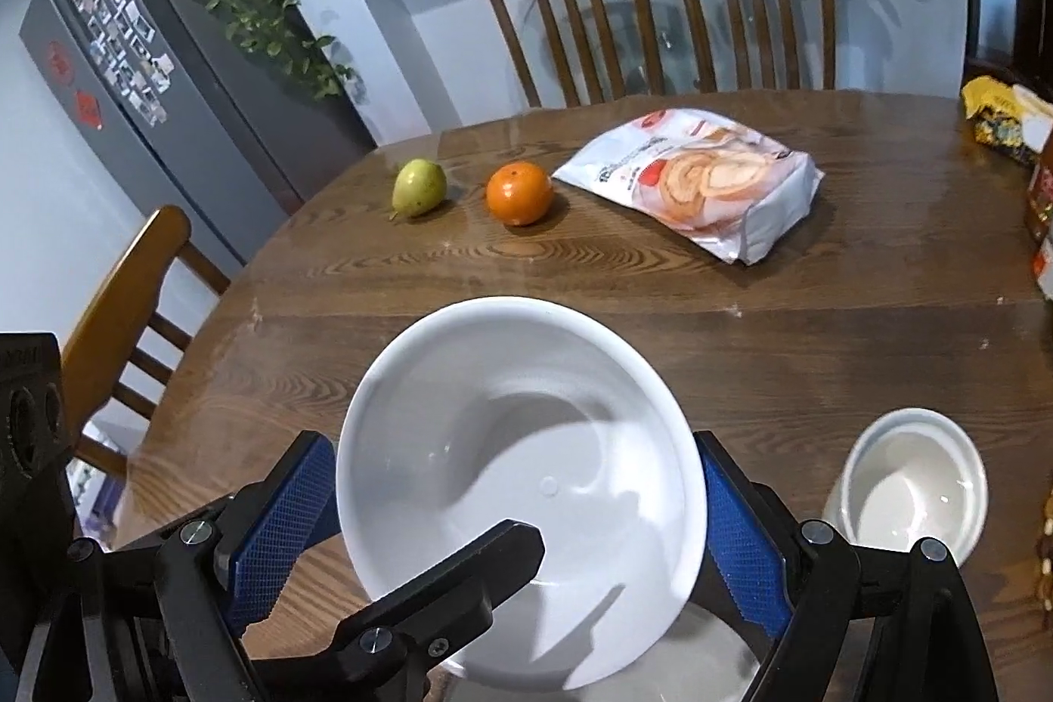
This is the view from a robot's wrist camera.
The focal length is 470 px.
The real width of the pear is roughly 6 centimeters.
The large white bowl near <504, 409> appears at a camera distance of 15 centimeters.
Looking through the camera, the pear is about 46 centimeters away.
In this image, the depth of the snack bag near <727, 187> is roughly 29 centimeters.
